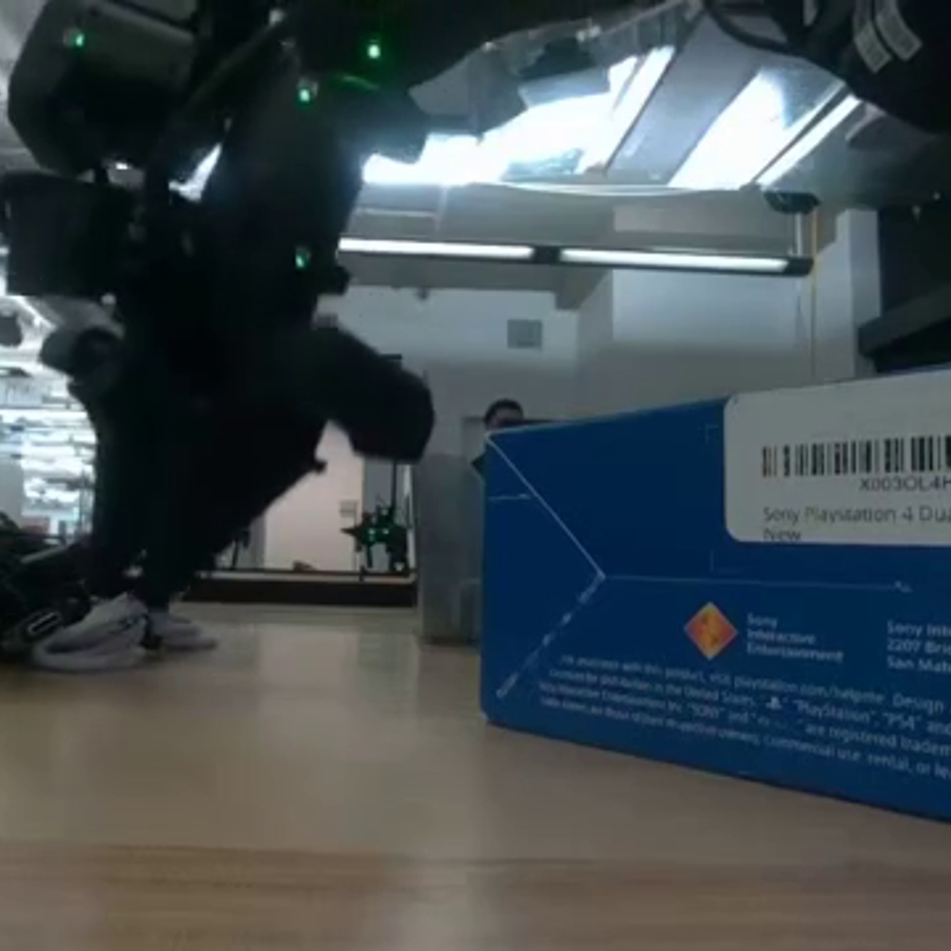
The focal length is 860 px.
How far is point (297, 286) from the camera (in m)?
0.318
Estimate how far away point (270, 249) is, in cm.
31.0
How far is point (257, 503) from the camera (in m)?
0.311
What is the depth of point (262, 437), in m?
0.285
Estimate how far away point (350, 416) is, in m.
0.256
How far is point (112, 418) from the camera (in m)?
0.329
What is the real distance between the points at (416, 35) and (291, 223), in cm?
10.1
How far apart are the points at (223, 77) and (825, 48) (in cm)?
28.1
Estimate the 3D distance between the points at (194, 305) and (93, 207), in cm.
4.7
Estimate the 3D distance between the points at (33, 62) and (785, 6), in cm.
32.6
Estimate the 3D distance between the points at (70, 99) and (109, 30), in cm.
2.9
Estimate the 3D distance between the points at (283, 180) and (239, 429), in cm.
9.8
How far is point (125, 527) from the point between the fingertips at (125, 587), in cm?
2.7
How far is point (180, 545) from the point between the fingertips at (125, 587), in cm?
3.4
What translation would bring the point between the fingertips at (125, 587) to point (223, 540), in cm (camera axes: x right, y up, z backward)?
3.7, 1.8, 0.7
